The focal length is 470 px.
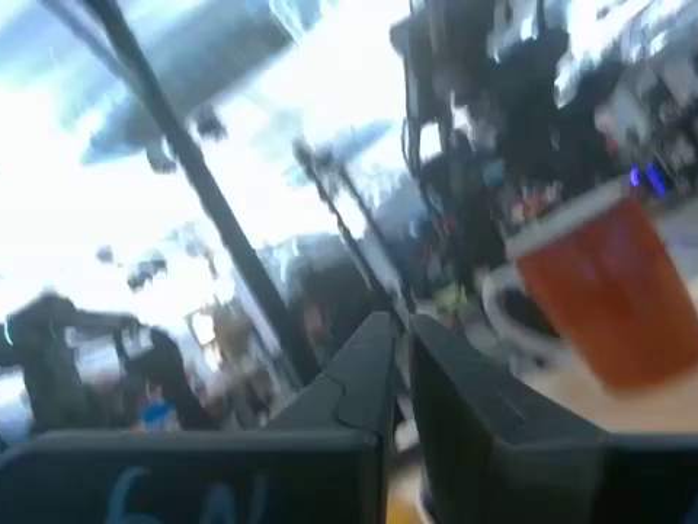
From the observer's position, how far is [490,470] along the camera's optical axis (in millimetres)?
63

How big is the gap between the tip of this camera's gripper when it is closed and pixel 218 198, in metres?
0.771

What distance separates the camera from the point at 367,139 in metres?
2.768

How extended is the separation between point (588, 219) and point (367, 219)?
247.8cm

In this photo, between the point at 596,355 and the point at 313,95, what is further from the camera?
the point at 313,95

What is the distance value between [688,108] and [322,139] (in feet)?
9.260

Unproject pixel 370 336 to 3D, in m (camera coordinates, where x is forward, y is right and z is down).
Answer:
(0.088, 0.004, 0.014)

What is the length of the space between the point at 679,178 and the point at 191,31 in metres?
3.537

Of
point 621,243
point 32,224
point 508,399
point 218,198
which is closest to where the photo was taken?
point 508,399

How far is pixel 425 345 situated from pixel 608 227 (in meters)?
0.254

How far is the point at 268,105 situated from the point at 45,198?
4.399 feet

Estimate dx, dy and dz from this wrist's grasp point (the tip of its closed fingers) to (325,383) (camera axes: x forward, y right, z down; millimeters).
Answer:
(-39, -17, 0)

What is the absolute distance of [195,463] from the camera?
3.4 centimetres

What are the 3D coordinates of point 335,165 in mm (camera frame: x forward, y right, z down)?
(2766, -79, -569)

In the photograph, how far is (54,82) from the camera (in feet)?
7.419

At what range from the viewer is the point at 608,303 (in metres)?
0.294

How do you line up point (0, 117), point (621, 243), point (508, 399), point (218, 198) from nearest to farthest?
point (508, 399) < point (621, 243) < point (218, 198) < point (0, 117)

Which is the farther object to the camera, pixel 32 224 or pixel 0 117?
pixel 32 224

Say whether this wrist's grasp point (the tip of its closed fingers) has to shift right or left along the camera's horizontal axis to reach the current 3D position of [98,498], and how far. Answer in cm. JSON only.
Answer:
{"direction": "left", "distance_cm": 3.2}

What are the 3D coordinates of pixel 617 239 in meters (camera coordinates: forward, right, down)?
(0.290, 0.169, -0.014)

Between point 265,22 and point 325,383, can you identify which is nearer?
point 325,383

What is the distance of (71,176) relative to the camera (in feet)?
8.641

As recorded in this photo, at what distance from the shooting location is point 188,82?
2376 mm

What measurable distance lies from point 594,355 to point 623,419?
0.045 meters

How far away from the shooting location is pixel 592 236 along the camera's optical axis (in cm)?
29.1

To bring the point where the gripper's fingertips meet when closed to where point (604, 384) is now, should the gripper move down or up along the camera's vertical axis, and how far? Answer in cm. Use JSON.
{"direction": "down", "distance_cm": 6.7}

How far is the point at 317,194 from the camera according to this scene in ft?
9.173
